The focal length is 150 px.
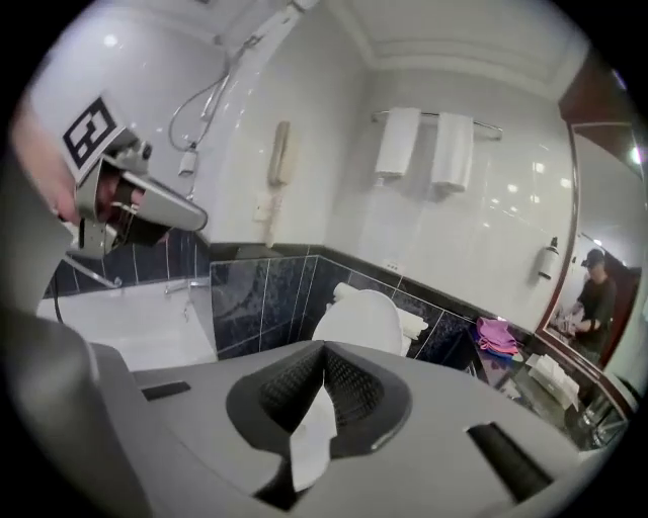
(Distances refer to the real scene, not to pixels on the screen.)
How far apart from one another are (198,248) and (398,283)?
0.82 metres

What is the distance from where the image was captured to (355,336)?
1.752 feet

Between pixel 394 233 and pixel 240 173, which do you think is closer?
pixel 240 173

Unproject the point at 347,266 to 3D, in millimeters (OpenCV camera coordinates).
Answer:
(115, 13, 775)

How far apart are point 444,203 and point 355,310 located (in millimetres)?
552

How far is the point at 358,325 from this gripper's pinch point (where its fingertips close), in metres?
0.48

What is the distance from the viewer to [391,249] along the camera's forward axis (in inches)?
25.38

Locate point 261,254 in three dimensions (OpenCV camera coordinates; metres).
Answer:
(-0.241, -0.037, 0.558)

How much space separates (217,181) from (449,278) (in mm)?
875

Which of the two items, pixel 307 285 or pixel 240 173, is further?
pixel 307 285

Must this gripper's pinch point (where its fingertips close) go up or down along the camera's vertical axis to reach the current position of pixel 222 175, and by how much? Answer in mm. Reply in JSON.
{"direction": "up", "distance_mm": 303}

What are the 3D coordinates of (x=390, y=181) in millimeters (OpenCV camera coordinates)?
(294, -374, 615)

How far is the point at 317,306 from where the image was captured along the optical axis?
2.989 ft

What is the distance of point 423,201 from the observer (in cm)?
54.6

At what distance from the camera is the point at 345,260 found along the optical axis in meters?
0.78

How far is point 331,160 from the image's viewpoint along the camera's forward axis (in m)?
0.66

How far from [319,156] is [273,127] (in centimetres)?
24.6

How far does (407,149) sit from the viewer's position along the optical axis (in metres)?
0.48

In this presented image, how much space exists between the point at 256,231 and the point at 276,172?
210 millimetres

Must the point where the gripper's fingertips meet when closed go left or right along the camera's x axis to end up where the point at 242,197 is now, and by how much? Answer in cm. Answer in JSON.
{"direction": "left", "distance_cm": 25.0}

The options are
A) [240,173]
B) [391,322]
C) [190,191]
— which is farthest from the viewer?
[190,191]

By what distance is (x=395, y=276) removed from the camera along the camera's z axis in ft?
2.11

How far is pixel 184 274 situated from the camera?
2.692 feet

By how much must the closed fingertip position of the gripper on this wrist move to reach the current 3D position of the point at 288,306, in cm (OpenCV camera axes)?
(-19.5, 17.5, 69.9)

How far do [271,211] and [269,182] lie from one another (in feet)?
0.34

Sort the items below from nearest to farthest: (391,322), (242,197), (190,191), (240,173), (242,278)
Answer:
(240,173) → (242,197) → (391,322) → (242,278) → (190,191)

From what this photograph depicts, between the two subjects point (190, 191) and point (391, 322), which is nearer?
point (391, 322)
